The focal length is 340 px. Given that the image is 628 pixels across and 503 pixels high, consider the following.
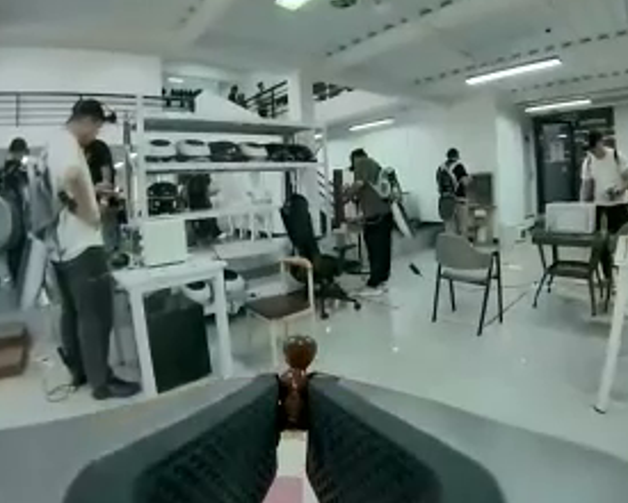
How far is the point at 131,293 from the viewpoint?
5.538 feet

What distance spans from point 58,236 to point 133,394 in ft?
3.490

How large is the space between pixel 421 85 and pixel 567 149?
2747mm

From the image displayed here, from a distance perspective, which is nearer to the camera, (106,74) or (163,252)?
(163,252)

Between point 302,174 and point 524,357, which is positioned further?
point 302,174

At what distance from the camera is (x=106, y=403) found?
1.849m

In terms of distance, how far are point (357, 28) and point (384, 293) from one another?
2.896m

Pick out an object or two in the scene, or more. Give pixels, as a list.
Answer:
- spoon (300, 357)

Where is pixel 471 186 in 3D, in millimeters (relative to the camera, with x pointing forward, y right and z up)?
(4934, 2407, 942)

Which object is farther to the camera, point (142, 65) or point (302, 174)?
point (142, 65)

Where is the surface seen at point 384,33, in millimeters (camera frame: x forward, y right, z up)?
(3337, 821, 2412)

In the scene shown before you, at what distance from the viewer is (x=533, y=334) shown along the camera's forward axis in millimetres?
2425

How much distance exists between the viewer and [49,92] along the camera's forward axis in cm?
553.5

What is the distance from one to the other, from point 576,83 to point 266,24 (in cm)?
501.1

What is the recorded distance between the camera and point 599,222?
2745 mm

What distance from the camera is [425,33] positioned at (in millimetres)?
3084

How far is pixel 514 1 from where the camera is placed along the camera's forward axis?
2.332m

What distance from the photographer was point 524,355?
2.188 meters
